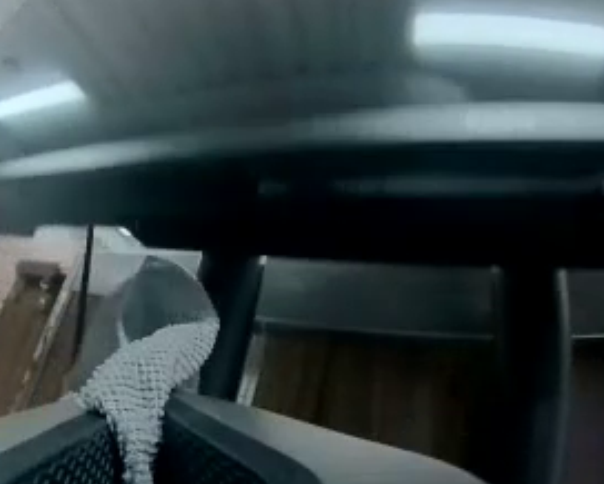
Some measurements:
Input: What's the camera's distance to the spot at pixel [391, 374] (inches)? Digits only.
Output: 13.1
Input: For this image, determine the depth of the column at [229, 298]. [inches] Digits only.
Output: 9.4
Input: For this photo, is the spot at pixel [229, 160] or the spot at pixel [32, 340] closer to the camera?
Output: spot at pixel [229, 160]
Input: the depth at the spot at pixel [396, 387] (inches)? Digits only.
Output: 12.8
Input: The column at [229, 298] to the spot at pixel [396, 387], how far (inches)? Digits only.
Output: 7.5
